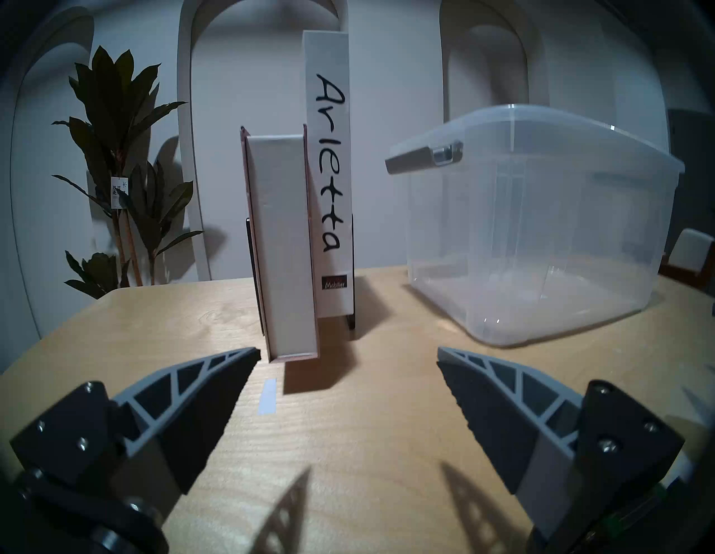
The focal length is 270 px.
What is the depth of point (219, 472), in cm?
15.4
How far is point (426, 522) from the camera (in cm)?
12.4
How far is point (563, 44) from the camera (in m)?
1.364
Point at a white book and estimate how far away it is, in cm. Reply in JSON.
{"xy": [328, 174], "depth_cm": 25.0}
